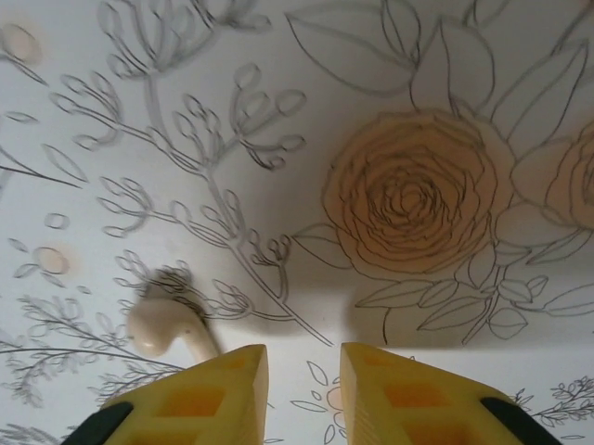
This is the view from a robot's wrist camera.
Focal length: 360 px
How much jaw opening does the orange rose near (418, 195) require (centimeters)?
3.6 cm.
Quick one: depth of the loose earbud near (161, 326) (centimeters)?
9.5 cm.
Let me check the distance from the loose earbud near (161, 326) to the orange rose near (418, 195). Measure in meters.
0.073 m.
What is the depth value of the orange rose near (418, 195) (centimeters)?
7.9 cm.
